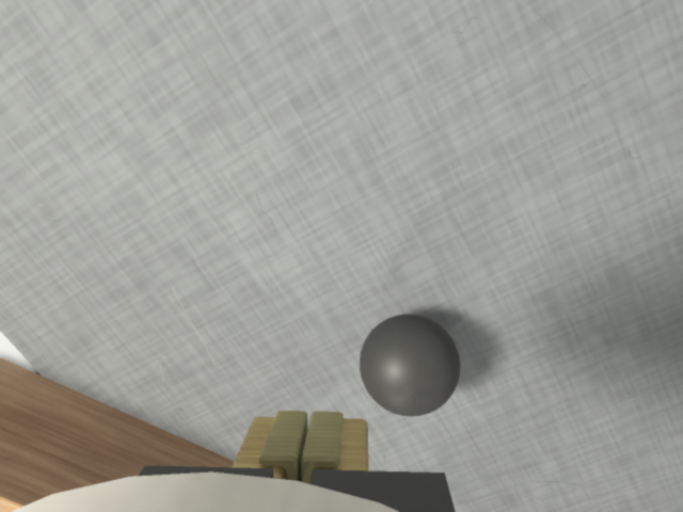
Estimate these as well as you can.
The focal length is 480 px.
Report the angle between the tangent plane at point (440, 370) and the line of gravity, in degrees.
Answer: 51 degrees
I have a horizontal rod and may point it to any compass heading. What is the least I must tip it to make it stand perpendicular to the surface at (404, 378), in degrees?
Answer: 68 degrees
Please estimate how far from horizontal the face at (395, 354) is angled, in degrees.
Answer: 49 degrees
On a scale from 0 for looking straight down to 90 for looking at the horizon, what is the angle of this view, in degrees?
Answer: 22 degrees
